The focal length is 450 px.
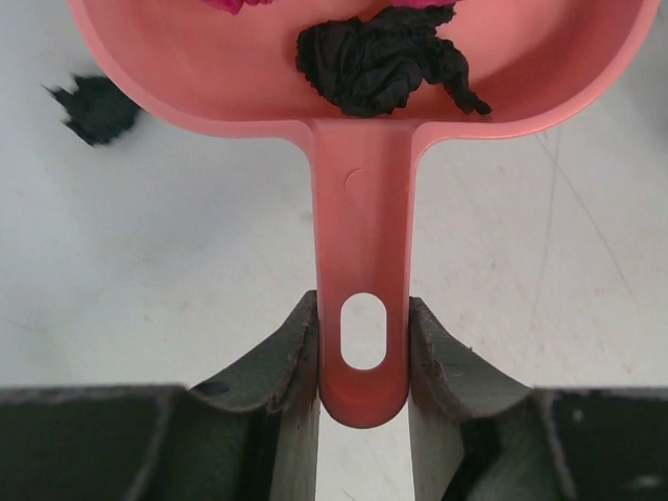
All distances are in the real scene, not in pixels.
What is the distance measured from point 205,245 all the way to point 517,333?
0.246 m

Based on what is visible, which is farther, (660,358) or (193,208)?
(193,208)

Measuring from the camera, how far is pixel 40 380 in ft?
1.313

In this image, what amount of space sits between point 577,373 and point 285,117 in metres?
0.285

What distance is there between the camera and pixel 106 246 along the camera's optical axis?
0.381m

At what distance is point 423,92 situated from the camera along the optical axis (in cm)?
13.2

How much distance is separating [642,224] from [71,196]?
43.9 centimetres

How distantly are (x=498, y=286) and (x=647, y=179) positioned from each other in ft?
0.414

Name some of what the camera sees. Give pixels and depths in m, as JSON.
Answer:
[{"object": "loose black wad", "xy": [94, 108], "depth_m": 0.349}, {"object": "pale matte table", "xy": [140, 271], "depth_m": 0.376}, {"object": "smooth pink plastic dustpan", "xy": [192, 73], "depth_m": 0.138}]

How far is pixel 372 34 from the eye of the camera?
0.410 ft

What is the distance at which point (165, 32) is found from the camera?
0.137 metres

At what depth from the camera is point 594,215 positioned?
29.8cm

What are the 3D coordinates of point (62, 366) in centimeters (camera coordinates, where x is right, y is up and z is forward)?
(-22.6, -9.8, 39.5)

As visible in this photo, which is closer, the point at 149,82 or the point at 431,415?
the point at 431,415

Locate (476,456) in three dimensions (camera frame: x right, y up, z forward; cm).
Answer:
(1.6, -2.4, 5.0)

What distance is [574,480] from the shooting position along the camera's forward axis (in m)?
0.032

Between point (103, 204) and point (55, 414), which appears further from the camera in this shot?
point (103, 204)

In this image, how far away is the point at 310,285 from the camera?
13.58 inches
